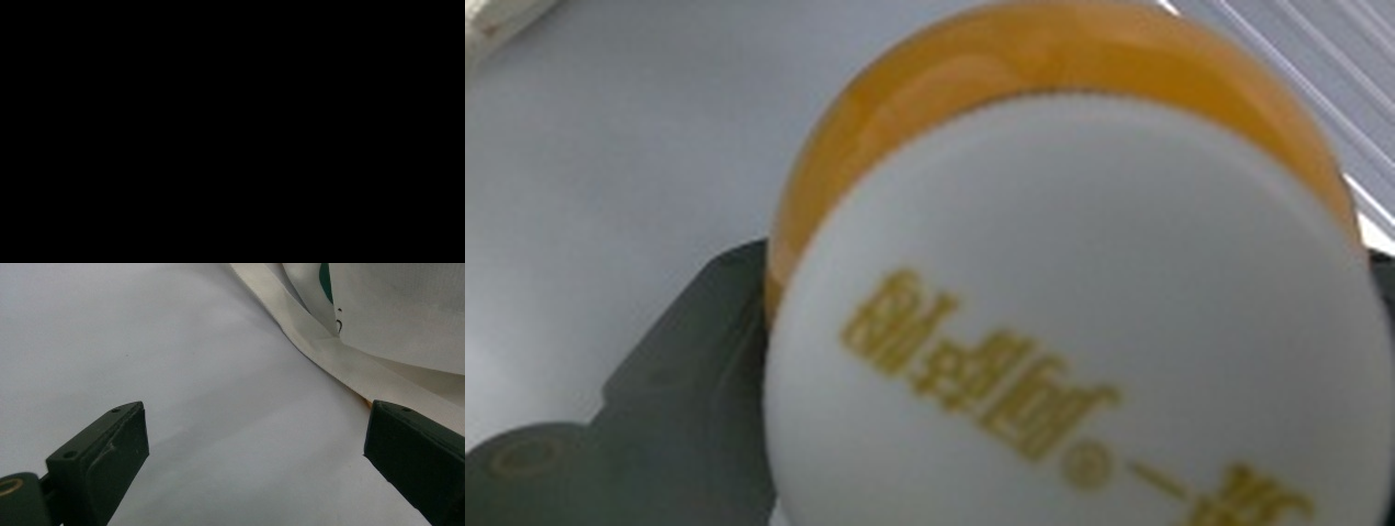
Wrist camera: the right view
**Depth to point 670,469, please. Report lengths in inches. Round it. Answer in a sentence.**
The camera is separated from point 670,469 by 3 in.

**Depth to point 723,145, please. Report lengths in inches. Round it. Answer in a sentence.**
The camera is separated from point 723,145 by 9 in.

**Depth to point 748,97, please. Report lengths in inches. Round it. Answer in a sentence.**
The camera is separated from point 748,97 by 8 in.

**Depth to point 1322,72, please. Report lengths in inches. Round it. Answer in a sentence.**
The camera is separated from point 1322,72 by 8 in.

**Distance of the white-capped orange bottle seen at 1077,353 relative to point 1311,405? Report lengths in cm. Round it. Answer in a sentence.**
The real-world distance between point 1311,405 and the white-capped orange bottle seen at 1077,353 is approximately 2 cm.

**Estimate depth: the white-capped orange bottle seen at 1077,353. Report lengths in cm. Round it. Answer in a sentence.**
The distance between the lens and the white-capped orange bottle seen at 1077,353 is 6 cm.

